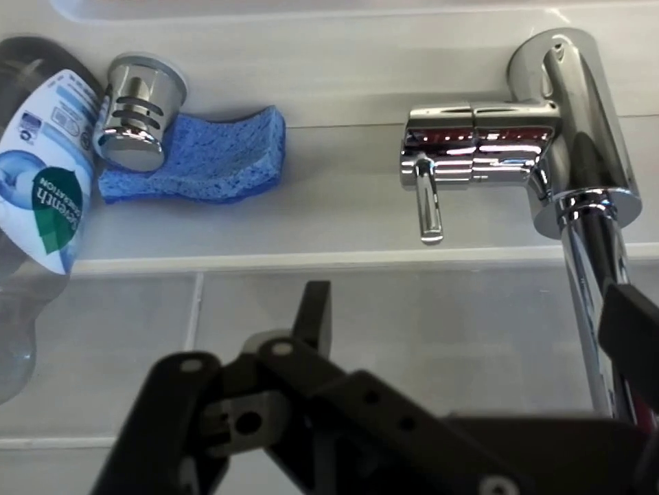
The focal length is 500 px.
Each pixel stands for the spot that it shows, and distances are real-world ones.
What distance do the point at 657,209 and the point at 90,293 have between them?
1.200ft

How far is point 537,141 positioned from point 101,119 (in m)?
0.244

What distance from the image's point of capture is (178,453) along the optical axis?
8.6cm

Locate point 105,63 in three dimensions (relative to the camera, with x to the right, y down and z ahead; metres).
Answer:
(-0.134, -0.111, 0.317)

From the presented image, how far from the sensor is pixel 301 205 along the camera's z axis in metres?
0.339

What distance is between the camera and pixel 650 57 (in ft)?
0.970

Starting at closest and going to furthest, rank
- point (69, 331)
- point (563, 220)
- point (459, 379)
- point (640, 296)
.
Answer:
1. point (640, 296)
2. point (563, 220)
3. point (459, 379)
4. point (69, 331)

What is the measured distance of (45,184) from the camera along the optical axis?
0.907 ft

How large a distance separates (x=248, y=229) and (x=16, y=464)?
182mm

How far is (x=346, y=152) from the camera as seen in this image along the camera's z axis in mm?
352

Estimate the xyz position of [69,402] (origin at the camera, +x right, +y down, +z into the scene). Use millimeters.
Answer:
(-150, 90, 305)

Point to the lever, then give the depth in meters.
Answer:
(429,202), 0.238 meters

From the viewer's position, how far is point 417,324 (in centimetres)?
30.1

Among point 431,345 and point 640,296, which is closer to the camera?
point 640,296

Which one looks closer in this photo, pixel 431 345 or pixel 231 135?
pixel 431 345

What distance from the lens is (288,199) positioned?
0.342 meters

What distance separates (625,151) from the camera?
252 millimetres
